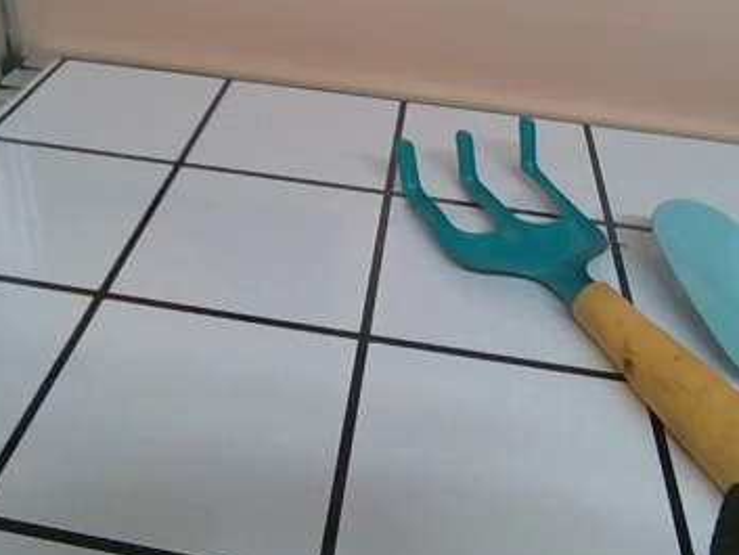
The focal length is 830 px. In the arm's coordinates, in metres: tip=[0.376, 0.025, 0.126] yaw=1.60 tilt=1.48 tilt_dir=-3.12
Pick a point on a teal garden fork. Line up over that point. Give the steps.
Teal garden fork: at (516, 227)
Going straight down, the gripper lands: below the image
Offset right in the image ≈ 0.095 m
Offset up in the image ≈ 0.235 m
Image right, in the arm's axes = (cos(yaw), sin(yaw)) = (cos(1.60), sin(1.60)) = (-0.029, 1.000)
Image up, in the arm's axes = (-sin(yaw), cos(yaw)) = (-1.000, -0.029)
Move = offset right × image right + offset up × image up = 0.095 × (-0.029, 1.000) + 0.235 × (-1.000, -0.029) = (-0.238, 0.088) m
New position = tip + move = (0.376, 0.025) + (-0.238, 0.088) = (0.138, 0.113) m
Length of the move = √((-0.238)² + 0.088²) = 0.254 m
Already lined up (within 0.02 m)? 0.254 ≥ 0.02, so no
